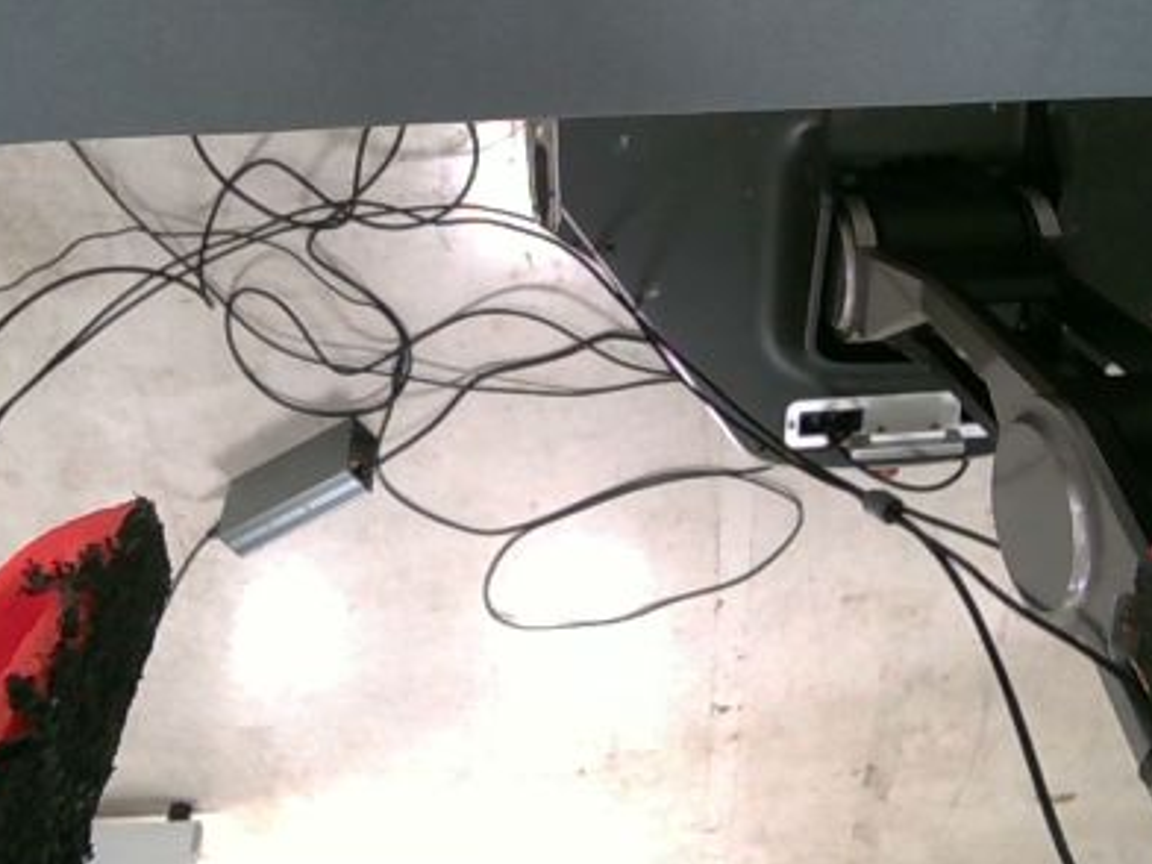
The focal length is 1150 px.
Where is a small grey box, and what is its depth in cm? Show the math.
Location: (327, 468)
Edge pixels: (220, 525), (374, 446)
Size in pixels = sqrt((374 - 220)^2 + (525 - 446)^2) = 173 px
True size: about 21.4 cm
Depth = focal length * true size / size in pixels = 1150 * 21.4 / 173 = 142.3 cm
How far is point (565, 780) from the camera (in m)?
1.852
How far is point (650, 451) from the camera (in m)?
1.456
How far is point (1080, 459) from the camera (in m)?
0.534
